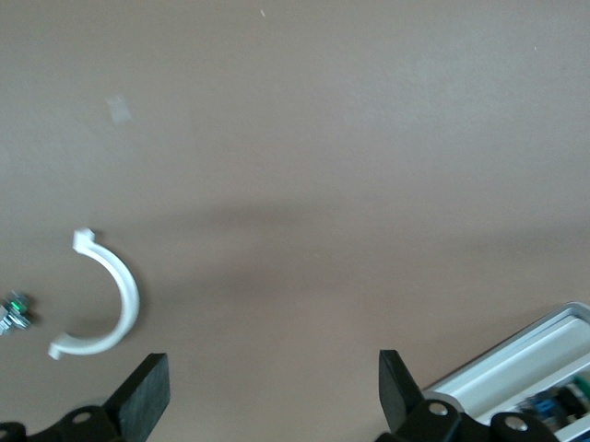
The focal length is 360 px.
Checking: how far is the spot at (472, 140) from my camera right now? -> 17.3 inches, roughly.
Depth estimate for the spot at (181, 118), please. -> Its depth is about 17.6 inches.
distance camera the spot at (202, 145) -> That's 17.9 inches.
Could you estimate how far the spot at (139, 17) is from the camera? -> Looks like 16.7 inches.
